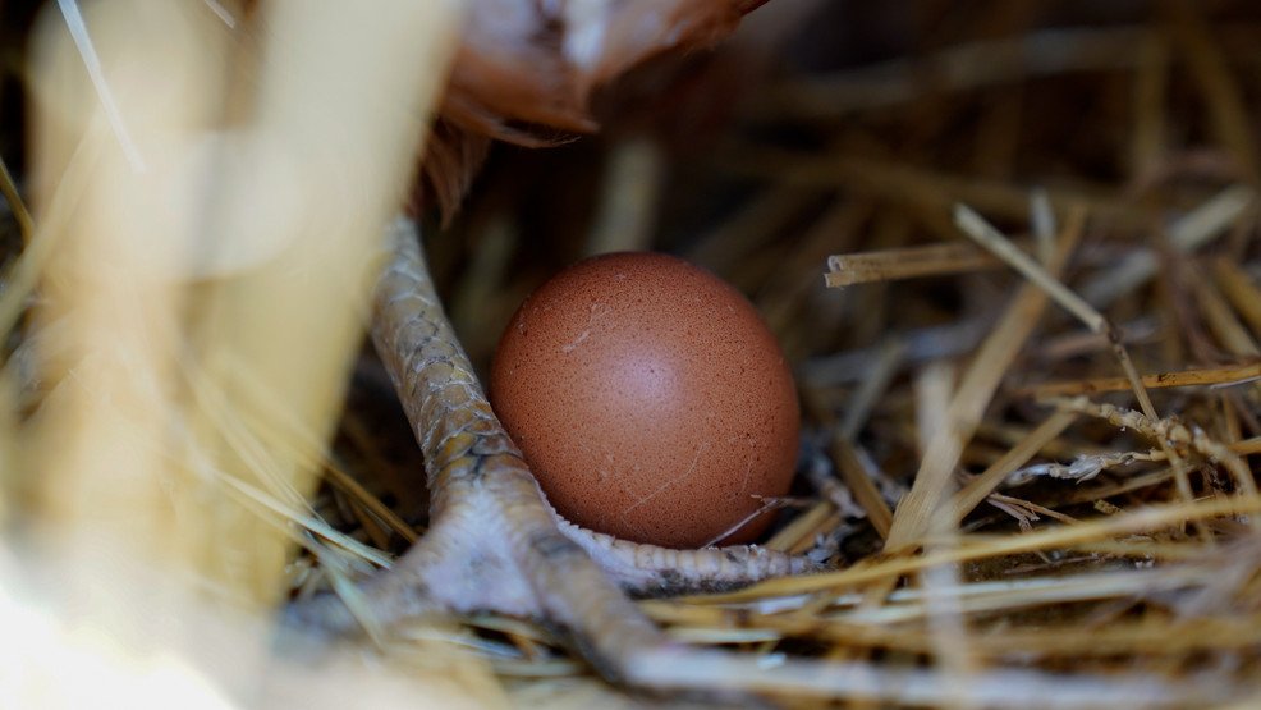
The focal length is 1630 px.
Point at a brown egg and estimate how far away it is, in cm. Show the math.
Position in the image: (647, 399)
Opposite edges: (527, 299), (770, 517)
Apparent size = sqrt((770 - 527)^2 + (517 - 299)^2) = 326 px
Physical size: about 4.7 cm
Distance from the camera = focal length * physical size / apparent size = 1630 * 4.7 / 326 = 23.5 cm
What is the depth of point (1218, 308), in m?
0.28
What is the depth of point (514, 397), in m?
0.24
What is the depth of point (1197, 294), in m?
0.29
